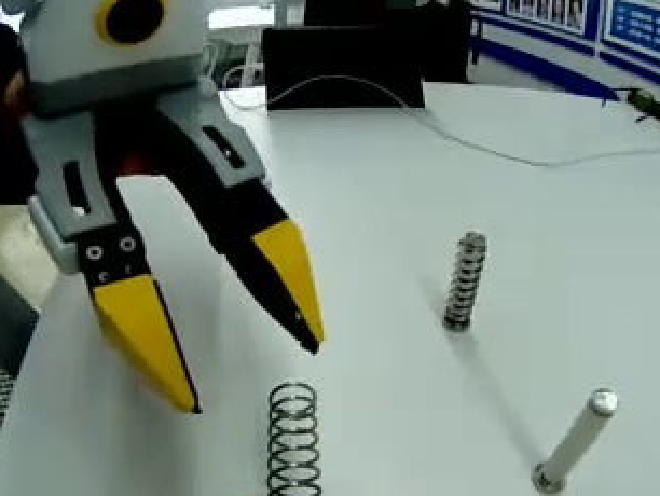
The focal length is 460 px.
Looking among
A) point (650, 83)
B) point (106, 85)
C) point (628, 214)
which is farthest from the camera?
point (650, 83)

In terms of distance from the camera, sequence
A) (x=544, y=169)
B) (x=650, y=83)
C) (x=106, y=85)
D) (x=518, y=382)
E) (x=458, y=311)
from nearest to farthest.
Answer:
(x=106, y=85) → (x=518, y=382) → (x=458, y=311) → (x=544, y=169) → (x=650, y=83)

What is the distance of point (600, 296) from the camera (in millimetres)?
278

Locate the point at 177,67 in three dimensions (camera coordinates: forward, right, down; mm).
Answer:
(173, -62, -77)

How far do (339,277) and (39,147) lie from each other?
19.4 cm

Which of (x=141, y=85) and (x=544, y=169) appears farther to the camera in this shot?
(x=544, y=169)

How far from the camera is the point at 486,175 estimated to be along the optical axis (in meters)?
0.43

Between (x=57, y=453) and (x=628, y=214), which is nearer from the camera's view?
(x=57, y=453)

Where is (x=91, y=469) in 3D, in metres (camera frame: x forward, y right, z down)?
(0.165, -0.105, 0.097)

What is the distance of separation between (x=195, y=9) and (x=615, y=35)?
2.85 meters

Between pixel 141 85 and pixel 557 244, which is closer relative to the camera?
pixel 141 85

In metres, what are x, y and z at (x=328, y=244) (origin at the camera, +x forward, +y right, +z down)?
(0.321, -0.001, -0.002)

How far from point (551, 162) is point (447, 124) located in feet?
0.49

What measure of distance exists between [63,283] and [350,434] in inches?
8.76

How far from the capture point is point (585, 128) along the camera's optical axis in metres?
0.63

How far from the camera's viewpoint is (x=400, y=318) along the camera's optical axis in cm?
25.8

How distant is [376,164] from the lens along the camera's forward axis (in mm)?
447

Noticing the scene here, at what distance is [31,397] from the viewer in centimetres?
19.5

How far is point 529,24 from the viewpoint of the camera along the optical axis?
2.86 m

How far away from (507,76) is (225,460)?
12.397ft

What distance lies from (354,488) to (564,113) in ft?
2.43

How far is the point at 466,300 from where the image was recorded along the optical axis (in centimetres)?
23.9

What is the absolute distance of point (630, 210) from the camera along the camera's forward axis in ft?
1.29
